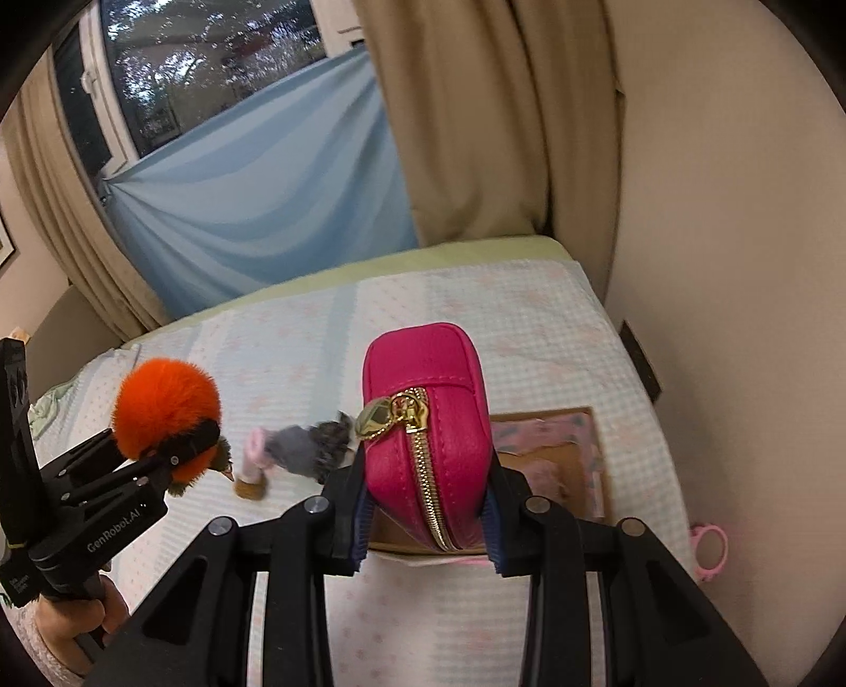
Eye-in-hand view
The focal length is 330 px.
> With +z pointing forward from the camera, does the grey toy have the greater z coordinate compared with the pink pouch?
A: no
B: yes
B
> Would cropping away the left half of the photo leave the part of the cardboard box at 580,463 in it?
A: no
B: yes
B
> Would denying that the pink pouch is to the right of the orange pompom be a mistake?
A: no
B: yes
B
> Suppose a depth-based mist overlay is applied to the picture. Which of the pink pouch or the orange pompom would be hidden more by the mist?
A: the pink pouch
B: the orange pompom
B
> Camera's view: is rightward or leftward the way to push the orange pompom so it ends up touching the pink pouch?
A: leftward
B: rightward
B
